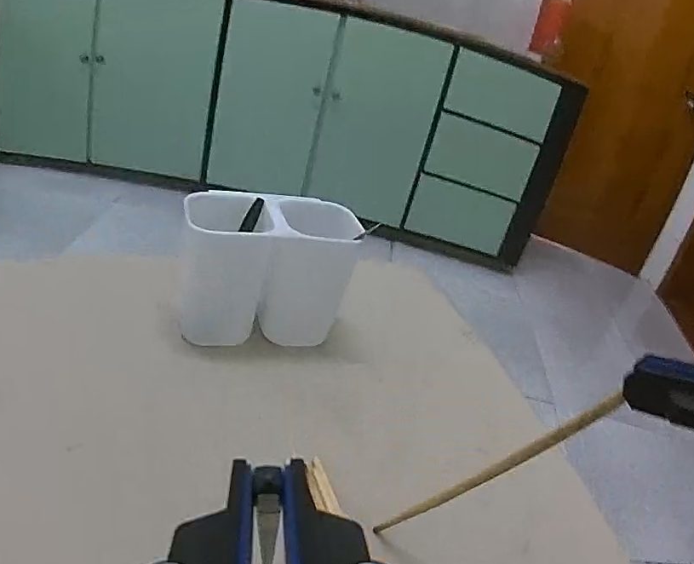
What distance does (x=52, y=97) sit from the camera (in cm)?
165.9

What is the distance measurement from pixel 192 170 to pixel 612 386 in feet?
5.352

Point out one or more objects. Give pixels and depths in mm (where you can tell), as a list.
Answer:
- wooden chopstick (499, 466)
- tan bench (92, 406): 364 mm
- white two-compartment holder (263, 291): 457 mm
- dark chopstick (267, 536)

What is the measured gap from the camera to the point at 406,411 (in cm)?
45.7

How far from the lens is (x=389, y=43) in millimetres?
1555

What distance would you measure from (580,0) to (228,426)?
228.8cm

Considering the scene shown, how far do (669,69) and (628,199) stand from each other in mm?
695

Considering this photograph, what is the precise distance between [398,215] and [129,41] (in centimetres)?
112.7

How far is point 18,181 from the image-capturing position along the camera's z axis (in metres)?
1.684

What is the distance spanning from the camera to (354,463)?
39.1cm

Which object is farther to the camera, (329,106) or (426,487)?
(329,106)

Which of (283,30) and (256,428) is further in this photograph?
(283,30)

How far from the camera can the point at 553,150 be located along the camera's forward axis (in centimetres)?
169.4

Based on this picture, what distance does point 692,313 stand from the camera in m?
2.240

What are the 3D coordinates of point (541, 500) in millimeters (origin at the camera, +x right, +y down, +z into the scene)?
(176, 183, 408)

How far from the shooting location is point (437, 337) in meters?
0.568

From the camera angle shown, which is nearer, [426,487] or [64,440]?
[64,440]

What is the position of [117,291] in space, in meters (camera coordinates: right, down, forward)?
(-0.227, 0.006, 0.488)
